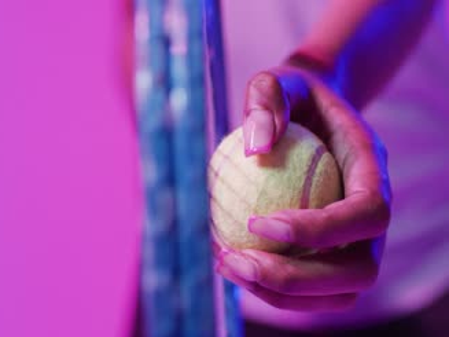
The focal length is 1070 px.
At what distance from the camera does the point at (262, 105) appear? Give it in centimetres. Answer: I'd say 53.4 cm.
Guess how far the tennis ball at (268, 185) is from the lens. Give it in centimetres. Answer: That's 52.3 cm.
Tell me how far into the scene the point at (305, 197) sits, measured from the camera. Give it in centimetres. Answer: I'd say 53.3 cm.
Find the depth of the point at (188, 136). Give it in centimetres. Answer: Roughly 41.2 cm from the viewpoint.
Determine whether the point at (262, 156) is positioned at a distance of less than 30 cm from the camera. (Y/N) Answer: N
